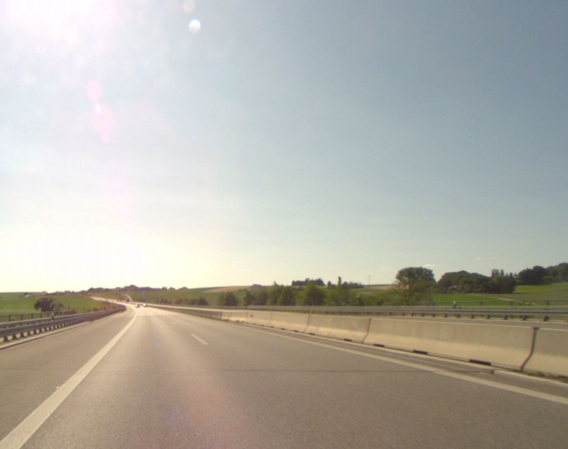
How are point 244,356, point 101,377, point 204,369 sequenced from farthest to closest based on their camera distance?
1. point 244,356
2. point 204,369
3. point 101,377

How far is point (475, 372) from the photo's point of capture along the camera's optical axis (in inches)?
397

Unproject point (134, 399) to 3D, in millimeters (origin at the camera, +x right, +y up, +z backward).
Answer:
(-2476, -2937, -6985)

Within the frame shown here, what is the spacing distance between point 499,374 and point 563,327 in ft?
60.5

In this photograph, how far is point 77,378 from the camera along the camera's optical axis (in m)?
8.93

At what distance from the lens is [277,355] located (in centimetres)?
1354

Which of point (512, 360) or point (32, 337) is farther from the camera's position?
point (32, 337)

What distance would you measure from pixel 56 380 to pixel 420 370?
804 centimetres

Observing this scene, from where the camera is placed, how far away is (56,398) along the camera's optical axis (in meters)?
6.88

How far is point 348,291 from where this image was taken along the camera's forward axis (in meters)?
63.1

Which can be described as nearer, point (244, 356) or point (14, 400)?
point (14, 400)

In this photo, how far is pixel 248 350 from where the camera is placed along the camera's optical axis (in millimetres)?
14801

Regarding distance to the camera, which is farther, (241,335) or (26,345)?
(241,335)

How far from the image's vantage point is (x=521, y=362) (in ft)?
31.4

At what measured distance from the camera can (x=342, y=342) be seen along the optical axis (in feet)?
53.8

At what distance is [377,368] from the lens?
36.7ft

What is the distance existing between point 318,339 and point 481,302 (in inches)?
787

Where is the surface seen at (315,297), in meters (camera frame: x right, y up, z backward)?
(4.41, -11.44, -73.62)

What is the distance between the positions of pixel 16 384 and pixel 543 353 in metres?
10.1

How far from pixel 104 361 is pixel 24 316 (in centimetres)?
1499

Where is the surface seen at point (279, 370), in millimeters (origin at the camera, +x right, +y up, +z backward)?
(-107, -3375, -10526)

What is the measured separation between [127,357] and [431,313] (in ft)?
111

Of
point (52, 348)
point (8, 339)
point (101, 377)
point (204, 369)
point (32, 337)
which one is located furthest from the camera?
point (32, 337)
